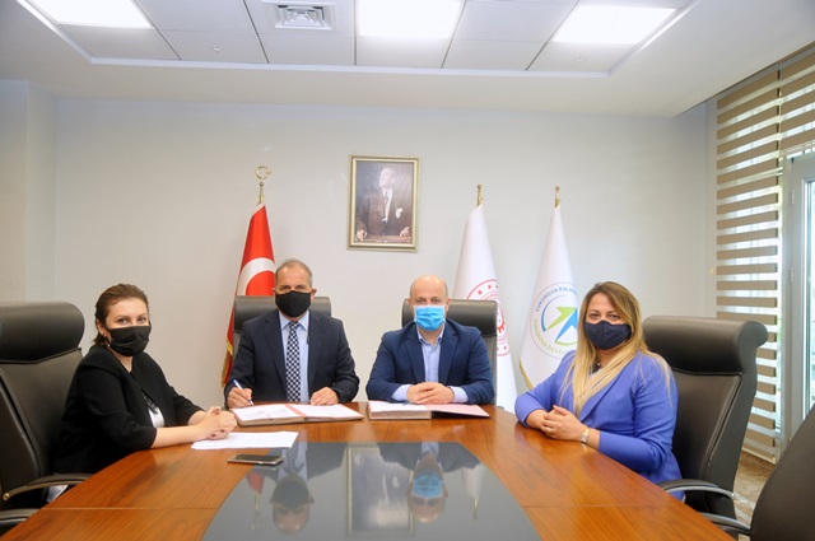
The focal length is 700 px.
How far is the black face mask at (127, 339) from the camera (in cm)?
208.0
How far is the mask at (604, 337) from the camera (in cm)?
214.0
